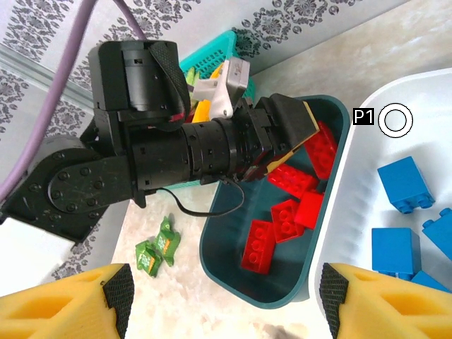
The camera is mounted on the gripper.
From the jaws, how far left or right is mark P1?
right 18.9 centimetres
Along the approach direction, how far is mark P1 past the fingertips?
about 23.0 centimetres
